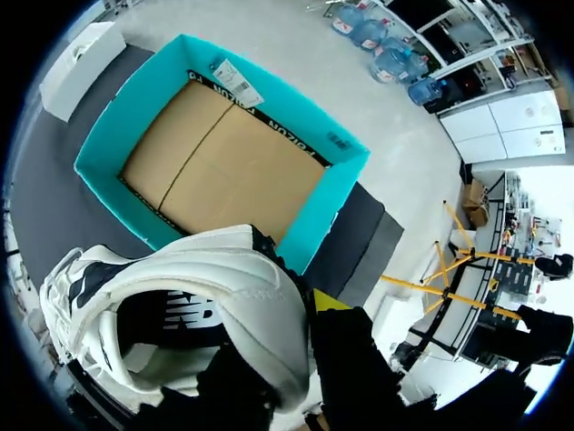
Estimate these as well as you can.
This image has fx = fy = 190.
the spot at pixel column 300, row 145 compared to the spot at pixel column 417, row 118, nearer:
spot at pixel column 300, row 145
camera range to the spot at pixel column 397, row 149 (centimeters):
143.4
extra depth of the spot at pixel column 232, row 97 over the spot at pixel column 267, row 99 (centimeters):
4.6
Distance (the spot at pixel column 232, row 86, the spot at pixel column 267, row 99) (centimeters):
8.2
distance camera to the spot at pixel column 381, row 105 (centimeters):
139.0
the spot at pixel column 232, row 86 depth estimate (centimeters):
29.0
